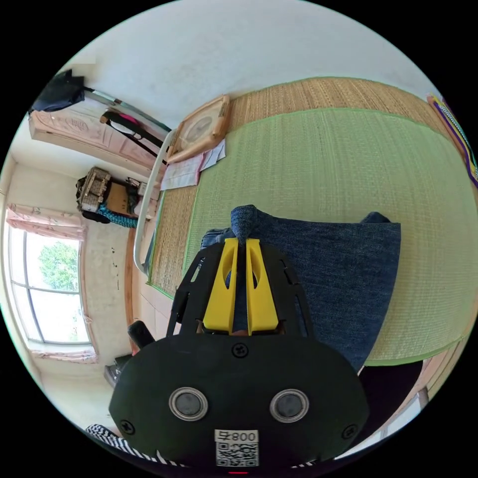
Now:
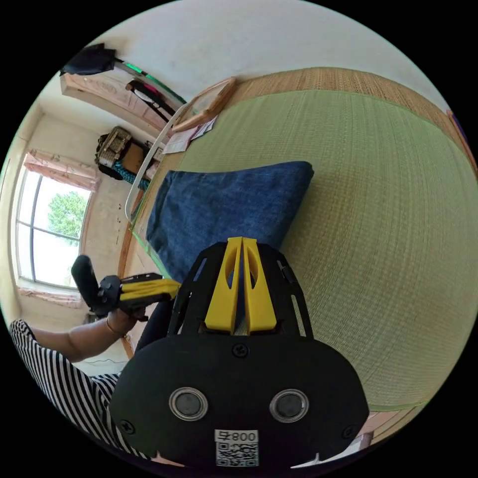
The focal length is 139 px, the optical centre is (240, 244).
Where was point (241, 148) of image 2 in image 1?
[282, 178]
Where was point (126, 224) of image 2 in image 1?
[124, 267]
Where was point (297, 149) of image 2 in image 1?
[344, 179]
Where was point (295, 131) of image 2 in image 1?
[334, 158]
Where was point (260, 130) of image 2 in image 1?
[296, 157]
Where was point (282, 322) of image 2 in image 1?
on the gripper
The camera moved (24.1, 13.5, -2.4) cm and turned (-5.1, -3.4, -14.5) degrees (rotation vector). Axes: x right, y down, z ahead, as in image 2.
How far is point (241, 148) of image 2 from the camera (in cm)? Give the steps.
Match in image 1: (282, 178)
Lens distortion: too large to triangulate
Estimated depth ≈ 46.4 cm
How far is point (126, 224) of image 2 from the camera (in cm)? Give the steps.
Match in image 1: (124, 267)
Lens distortion: too large to triangulate
Estimated depth ≈ 302.8 cm
